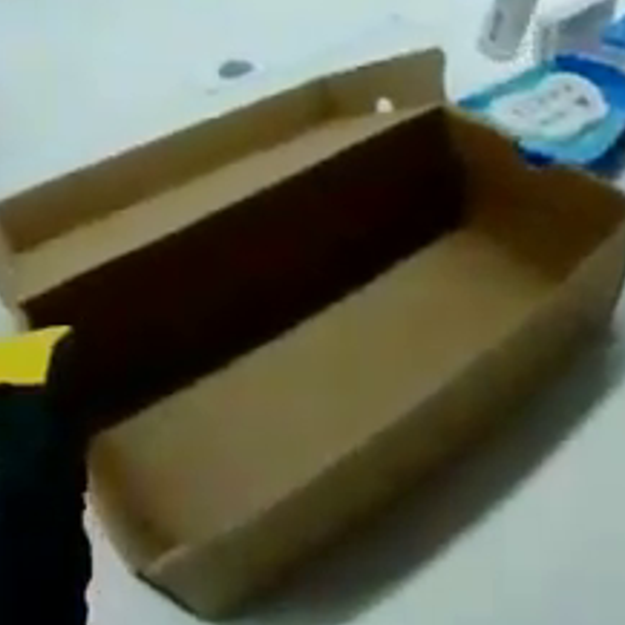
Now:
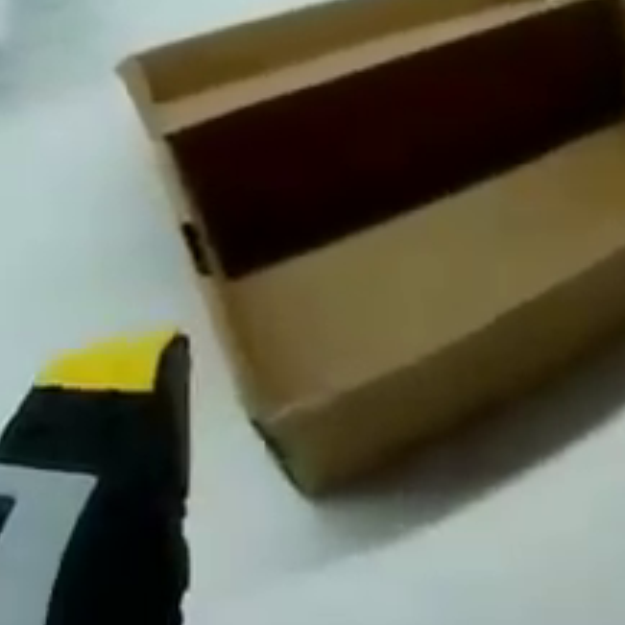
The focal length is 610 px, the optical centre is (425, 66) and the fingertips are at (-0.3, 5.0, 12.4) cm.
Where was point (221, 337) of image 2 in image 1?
[98, 491]
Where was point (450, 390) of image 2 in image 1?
[323, 516]
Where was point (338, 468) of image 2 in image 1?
[231, 593]
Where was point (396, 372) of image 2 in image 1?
[270, 508]
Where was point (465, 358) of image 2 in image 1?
[334, 486]
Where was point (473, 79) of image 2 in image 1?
[306, 212]
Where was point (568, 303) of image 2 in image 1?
[428, 419]
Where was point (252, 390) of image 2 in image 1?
[131, 544]
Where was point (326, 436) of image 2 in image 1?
[214, 570]
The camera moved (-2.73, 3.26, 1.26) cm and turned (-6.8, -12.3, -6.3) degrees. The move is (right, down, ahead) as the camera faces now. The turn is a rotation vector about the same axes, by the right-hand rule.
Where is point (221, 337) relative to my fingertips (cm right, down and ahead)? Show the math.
Same point in image 1: (98, 491)
Lens distortion: too large to triangulate
Depth ≈ 18.4 cm
Right of the camera ≈ -6.9 cm
Down from the camera ≈ 9.2 cm
From the fingertips = (right, down, depth) − fingertips = (-6.9, 9.2, 18.4) − (-0.3, 5.0, 12.4) = (-6.6, 4.2, 6.0) cm
Is that point where the fingertips would close? no
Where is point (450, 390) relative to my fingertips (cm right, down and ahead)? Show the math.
Same point in image 1: (323, 516)
Lens distortion: too large to triangulate
Depth ≈ 20.1 cm
Right of the camera ≈ 0.9 cm
Down from the camera ≈ 11.9 cm
From the fingertips = (right, down, depth) − fingertips = (0.9, 11.9, 20.1) − (-0.3, 5.0, 12.4) = (1.2, 6.9, 7.7) cm
Is that point where the fingertips would close? no
